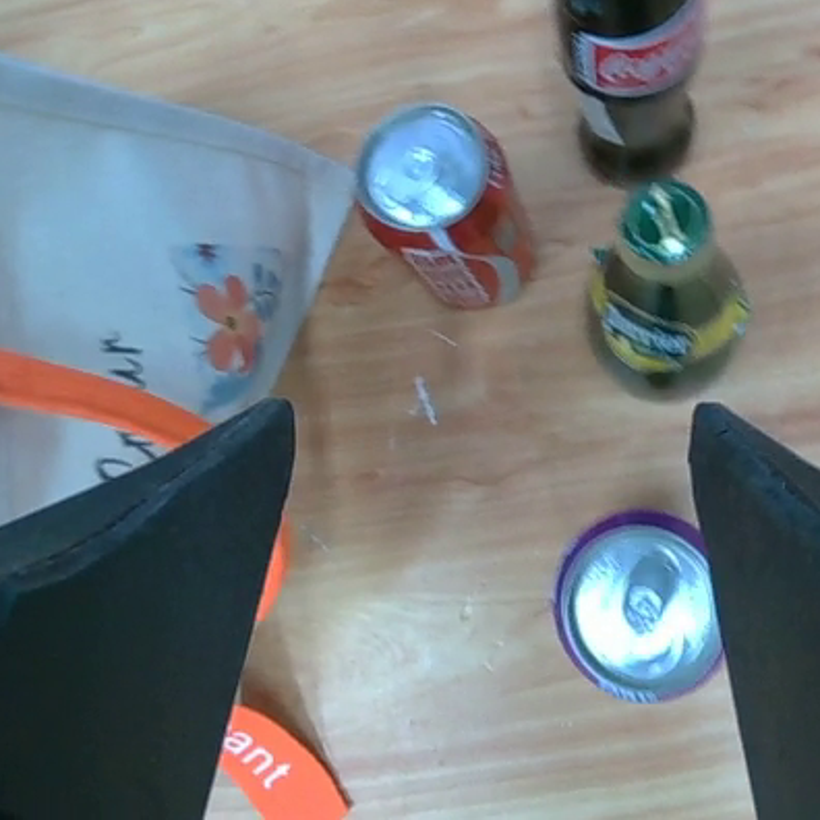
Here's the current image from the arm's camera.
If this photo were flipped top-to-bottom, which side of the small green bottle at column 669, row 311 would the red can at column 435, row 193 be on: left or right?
left

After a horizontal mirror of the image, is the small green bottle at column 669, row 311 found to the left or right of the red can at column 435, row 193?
left

